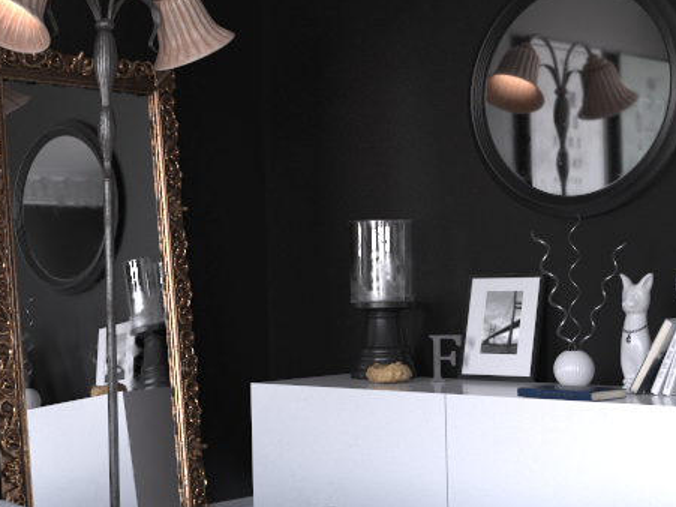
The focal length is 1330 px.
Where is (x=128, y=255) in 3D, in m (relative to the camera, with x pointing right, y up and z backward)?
(-0.84, -0.01, -5.25)

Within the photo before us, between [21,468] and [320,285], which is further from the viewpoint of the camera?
[320,285]

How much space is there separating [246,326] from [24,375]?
4.28 ft

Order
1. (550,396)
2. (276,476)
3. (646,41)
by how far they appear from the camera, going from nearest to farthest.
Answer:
(550,396), (646,41), (276,476)

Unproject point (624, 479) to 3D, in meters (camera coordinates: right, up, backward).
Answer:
(0.86, -0.68, -4.09)

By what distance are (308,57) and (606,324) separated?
1.82 metres

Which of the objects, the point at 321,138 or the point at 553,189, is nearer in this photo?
the point at 553,189

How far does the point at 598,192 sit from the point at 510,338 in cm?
64

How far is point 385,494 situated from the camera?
469 cm

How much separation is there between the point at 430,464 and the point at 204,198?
5.70 ft

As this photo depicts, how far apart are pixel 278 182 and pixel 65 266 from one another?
4.14 feet

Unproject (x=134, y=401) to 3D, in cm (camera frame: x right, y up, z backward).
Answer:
(-80, -58, -518)

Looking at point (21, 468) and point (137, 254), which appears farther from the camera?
point (137, 254)

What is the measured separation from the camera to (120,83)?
5.29 m

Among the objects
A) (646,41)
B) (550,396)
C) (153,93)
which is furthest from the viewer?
(153,93)

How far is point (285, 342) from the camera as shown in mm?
5908

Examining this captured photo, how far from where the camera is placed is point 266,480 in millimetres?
5075

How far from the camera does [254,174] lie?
5.93 meters

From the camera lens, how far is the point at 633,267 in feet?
15.7

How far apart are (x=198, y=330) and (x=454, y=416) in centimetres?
154

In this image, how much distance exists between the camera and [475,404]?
175 inches

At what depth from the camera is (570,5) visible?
16.2ft

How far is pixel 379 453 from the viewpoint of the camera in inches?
185
